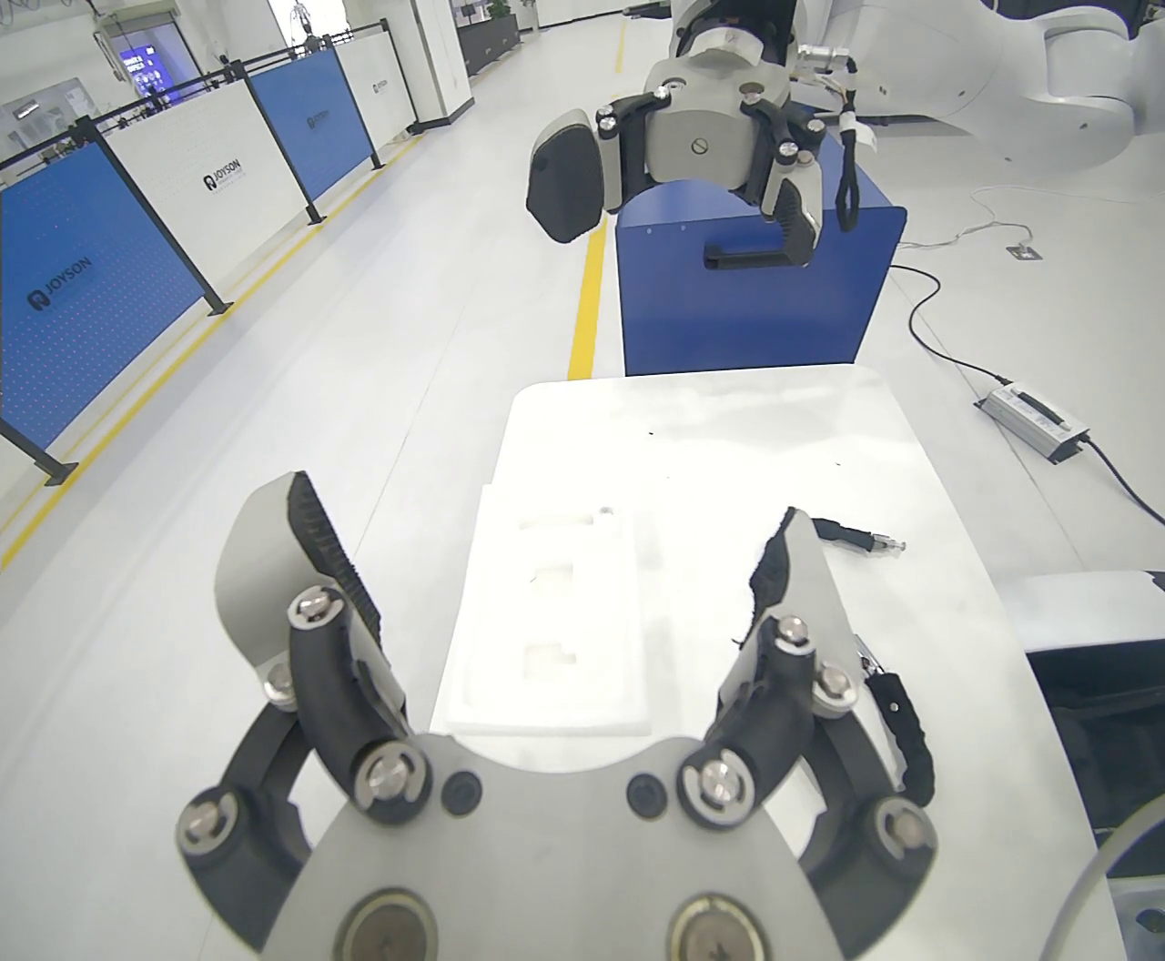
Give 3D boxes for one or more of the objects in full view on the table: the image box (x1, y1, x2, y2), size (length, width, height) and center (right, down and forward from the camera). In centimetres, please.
1. white foam tray: [445, 485, 651, 735], [29.3, 19.6, 3.9], [-3.6, 13.2, 50.1] cm

